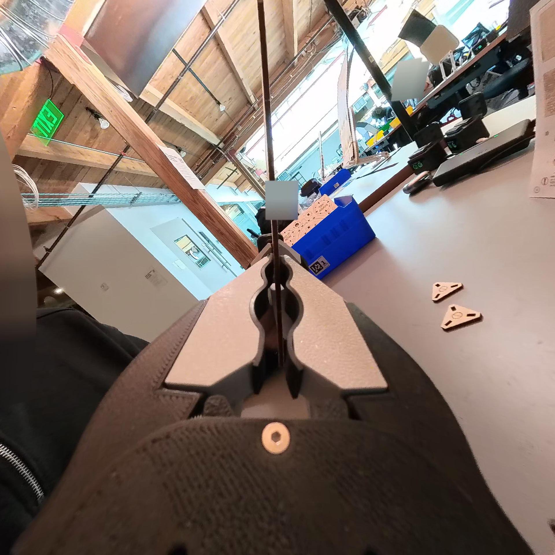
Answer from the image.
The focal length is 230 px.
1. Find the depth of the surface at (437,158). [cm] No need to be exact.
about 56 cm
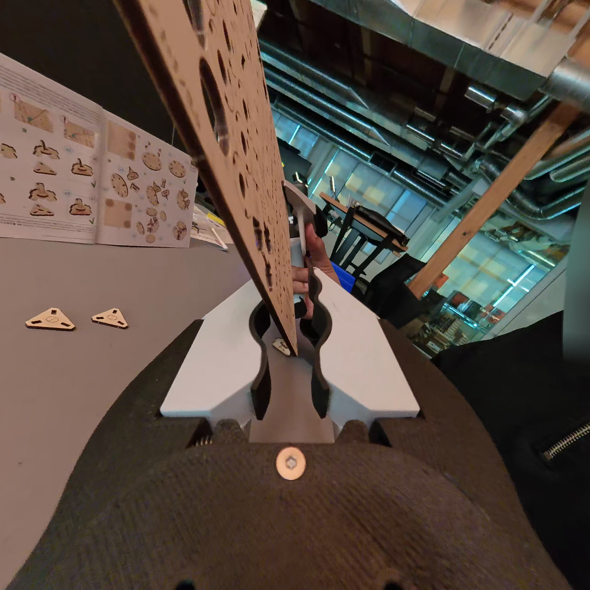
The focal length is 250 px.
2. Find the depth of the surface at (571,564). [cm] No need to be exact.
about 17 cm
